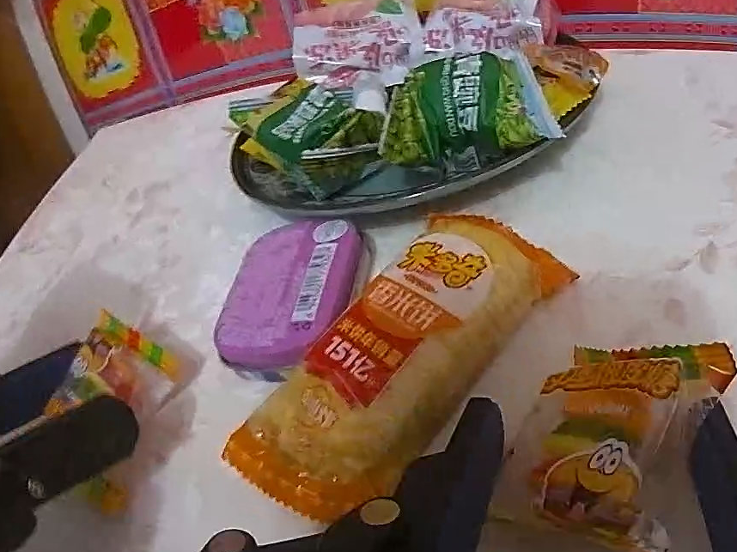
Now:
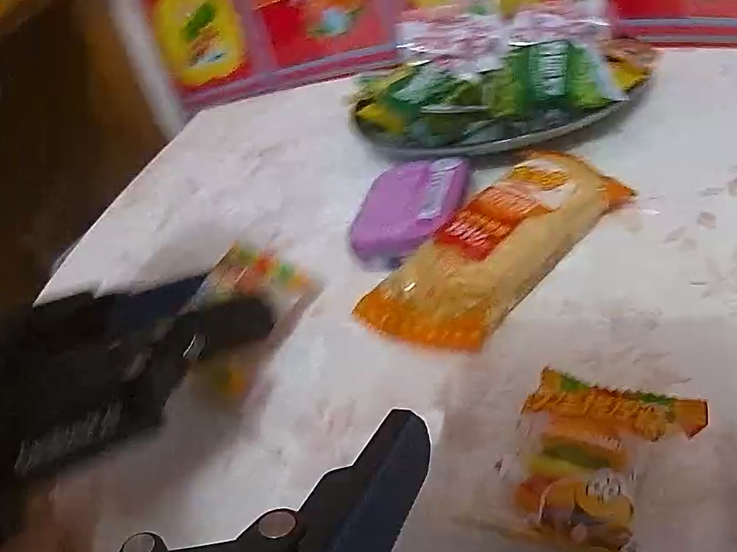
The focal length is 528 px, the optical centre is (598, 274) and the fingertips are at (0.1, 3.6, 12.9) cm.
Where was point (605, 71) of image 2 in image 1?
[536, 94]
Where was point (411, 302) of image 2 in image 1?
[286, 453]
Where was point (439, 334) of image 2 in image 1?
[325, 501]
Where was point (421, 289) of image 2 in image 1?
[296, 438]
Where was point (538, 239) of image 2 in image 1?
[441, 368]
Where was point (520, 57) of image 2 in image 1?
[428, 78]
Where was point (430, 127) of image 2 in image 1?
[313, 176]
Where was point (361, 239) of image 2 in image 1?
[228, 345]
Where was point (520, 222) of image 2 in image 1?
[418, 343]
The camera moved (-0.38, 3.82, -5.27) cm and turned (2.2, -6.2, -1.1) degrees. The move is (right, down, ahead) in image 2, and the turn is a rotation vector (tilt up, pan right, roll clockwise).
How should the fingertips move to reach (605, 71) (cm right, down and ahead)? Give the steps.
Match in image 1: (536, 94)
Lens distortion: too large to triangulate
Estimated depth ≈ 23.3 cm
Right of the camera ≈ 0.3 cm
Down from the camera ≈ -9.4 cm
From the fingertips = (right, down, depth) - fingertips = (0.3, -9.4, 23.3) - (0.1, 3.6, 12.9) = (0.2, -13.0, 10.4) cm
Between the fingers? no
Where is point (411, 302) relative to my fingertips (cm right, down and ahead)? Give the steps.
Match in image 1: (286, 453)
Lens distortion: too large to triangulate
Estimated depth ≈ 16.7 cm
Right of the camera ≈ -6.2 cm
Down from the camera ≈ 0.9 cm
From the fingertips = (right, down, depth) - fingertips = (-6.2, 0.9, 16.7) - (0.1, 3.6, 12.9) = (-6.3, -2.7, 3.8) cm
Between the fingers? no
